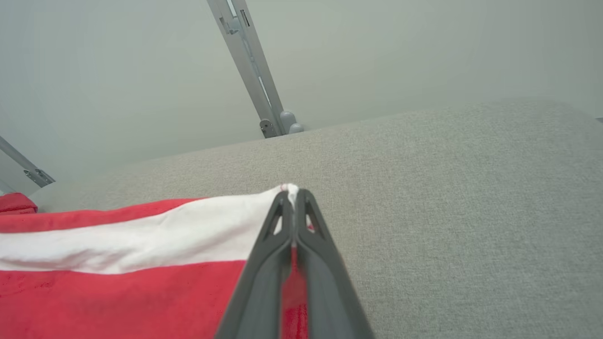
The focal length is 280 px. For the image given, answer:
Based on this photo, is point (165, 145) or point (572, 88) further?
point (165, 145)

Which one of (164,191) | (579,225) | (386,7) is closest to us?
(579,225)

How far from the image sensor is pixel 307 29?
0.613 metres

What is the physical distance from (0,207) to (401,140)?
645 millimetres

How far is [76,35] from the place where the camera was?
0.640 meters

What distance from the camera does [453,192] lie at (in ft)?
0.983

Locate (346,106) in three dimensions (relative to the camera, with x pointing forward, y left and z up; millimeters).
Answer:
(737, -119, 165)

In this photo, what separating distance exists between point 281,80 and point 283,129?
0.482 feet

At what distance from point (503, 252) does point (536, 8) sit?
55.7cm

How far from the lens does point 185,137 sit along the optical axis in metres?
0.836

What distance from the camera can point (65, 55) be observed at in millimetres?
679

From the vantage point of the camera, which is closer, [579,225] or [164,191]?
[579,225]

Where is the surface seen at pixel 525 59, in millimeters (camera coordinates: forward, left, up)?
(609, -481, 237)

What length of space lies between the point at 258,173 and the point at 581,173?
365 mm

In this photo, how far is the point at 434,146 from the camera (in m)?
0.360

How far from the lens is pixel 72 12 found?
603 millimetres

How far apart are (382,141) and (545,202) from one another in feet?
0.612

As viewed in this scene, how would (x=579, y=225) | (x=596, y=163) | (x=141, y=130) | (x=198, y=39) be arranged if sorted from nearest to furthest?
(x=579, y=225)
(x=596, y=163)
(x=198, y=39)
(x=141, y=130)

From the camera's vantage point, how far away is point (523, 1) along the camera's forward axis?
1.759 feet

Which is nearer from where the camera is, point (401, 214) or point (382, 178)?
point (401, 214)

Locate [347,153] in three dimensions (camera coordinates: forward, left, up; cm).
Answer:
(38.8, -6.4, 2.2)

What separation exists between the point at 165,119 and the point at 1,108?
58.3 centimetres

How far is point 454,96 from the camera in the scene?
68.5cm
